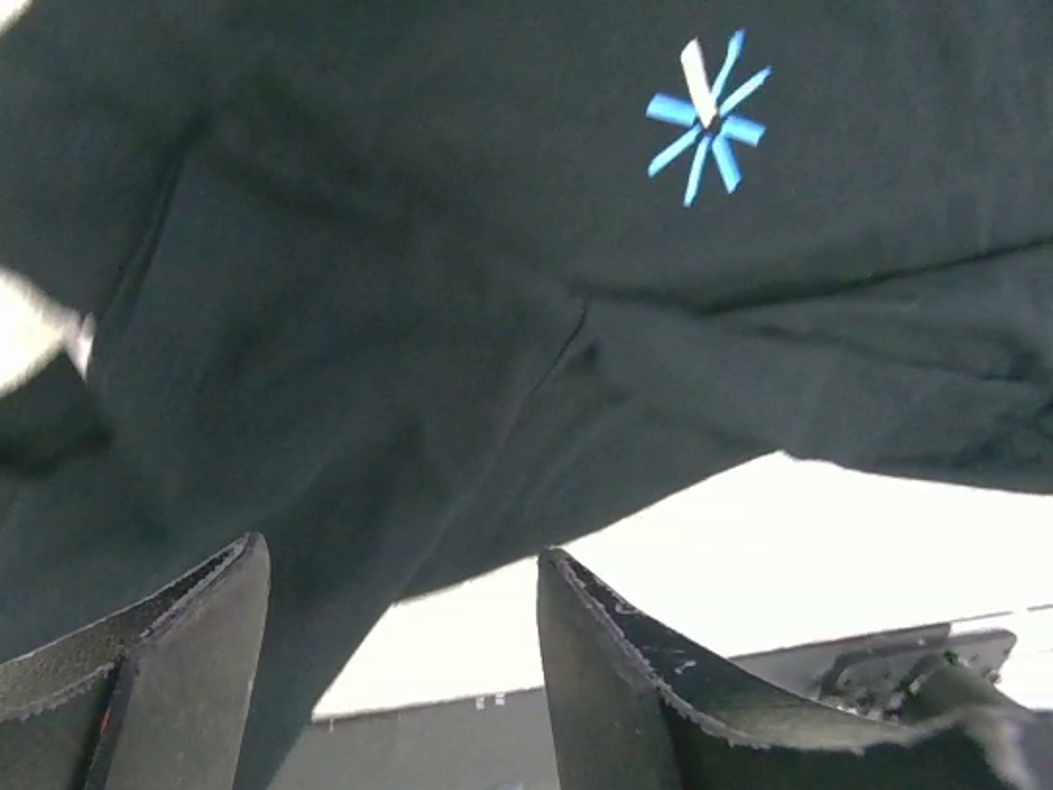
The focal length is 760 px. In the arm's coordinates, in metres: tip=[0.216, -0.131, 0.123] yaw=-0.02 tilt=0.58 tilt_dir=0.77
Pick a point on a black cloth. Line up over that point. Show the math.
Black cloth: pixel (419, 334)
Spot straight below the gripper: (270, 376)
Gap right in the picture: about 0.051 m
Gap up in the picture: about 0.008 m
Picture right, in the arm's axes = (cos(yaw), sin(yaw)) = (cos(-0.02), sin(-0.02)) = (1.000, -0.020)
Picture up, in the arm's axes = (-sin(yaw), cos(yaw)) = (0.020, 1.000)
Move = gap right * picture right + gap up * picture up = 0.051 * (1.000, -0.020) + 0.008 * (0.020, 1.000) = (0.051, 0.007) m
New position = tip + move = (0.216, -0.131) + (0.051, 0.007) = (0.267, -0.124) m
Distance to move = sqrt(0.051^2 + 0.007^2) = 0.051 m
Lined up already (within 0.02 m)? 0.051 >= 0.02, so no
